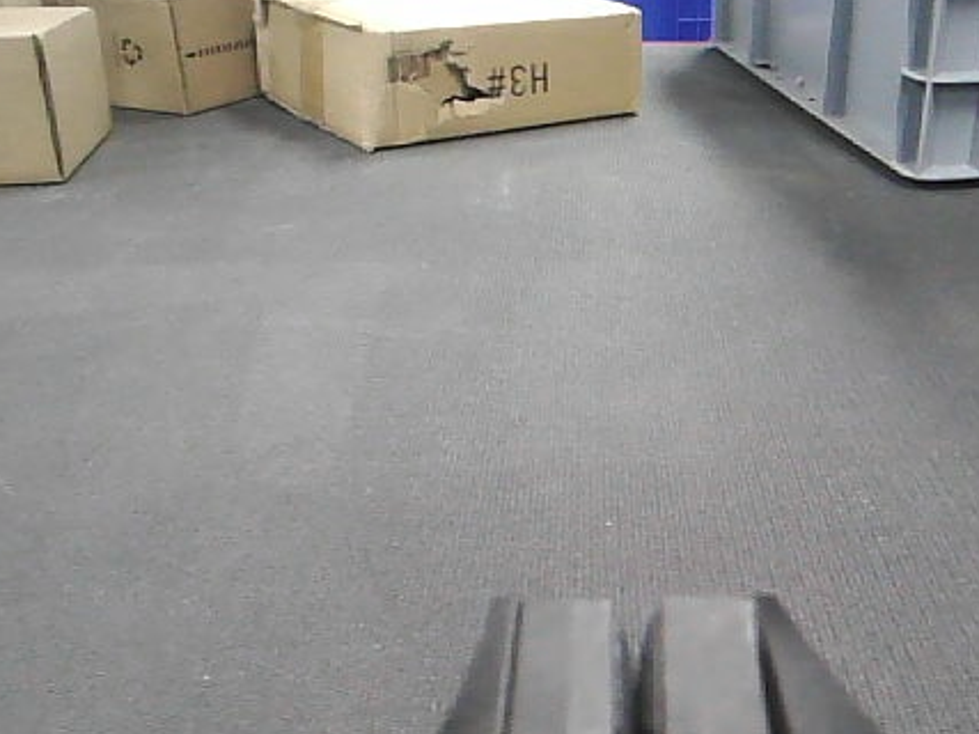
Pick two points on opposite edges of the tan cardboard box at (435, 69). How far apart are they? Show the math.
Physical size: about 31.6 cm
Opposite edges: (262, 71), (640, 68)
Size in pixels = sqrt((640 - 262)^2 + (71 - 68)^2) = 378 px
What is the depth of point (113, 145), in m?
0.843
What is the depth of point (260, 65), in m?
0.975
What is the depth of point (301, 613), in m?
0.344
